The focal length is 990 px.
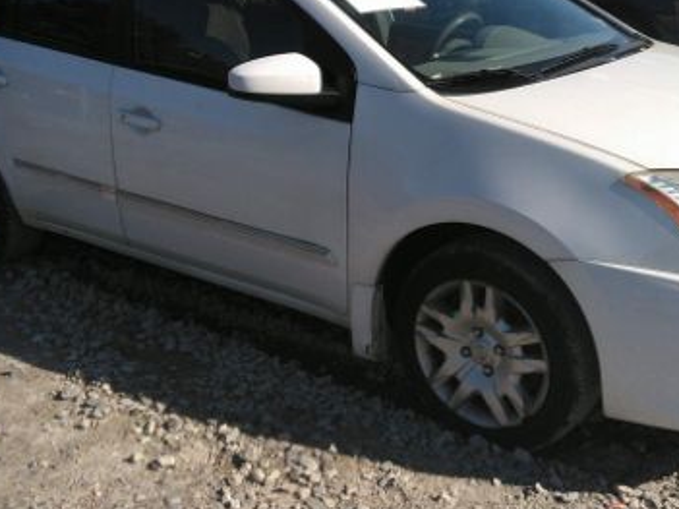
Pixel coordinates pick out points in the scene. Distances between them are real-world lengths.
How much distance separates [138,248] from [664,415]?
2223 millimetres

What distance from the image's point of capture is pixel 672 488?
292 cm

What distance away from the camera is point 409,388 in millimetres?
3555

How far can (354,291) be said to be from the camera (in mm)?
3299

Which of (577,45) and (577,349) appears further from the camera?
(577,45)

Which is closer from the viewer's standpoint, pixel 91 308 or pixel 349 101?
pixel 349 101

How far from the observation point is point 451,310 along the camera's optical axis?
3.12 metres

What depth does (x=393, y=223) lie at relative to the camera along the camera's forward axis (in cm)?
310

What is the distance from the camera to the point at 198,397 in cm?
357

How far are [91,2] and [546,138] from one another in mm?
2180

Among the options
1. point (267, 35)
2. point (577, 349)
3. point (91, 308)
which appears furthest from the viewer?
point (91, 308)

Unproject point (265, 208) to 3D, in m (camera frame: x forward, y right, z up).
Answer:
(3.46, -0.26, 0.16)

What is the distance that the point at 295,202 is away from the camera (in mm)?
3367

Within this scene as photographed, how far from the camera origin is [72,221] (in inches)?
170

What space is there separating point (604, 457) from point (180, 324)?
1.86 m

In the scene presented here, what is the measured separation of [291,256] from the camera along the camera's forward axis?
3462mm

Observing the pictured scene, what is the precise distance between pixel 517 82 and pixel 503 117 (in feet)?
1.08

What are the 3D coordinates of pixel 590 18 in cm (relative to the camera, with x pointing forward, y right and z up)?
(406, 105, 99)

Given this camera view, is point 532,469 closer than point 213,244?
Yes

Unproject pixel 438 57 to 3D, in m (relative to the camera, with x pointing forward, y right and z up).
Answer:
(3.33, 0.34, 0.67)

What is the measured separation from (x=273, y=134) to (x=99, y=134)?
956mm

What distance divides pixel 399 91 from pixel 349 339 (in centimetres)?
119

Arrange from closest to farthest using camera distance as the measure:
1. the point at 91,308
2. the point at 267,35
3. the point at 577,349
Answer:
the point at 577,349
the point at 267,35
the point at 91,308
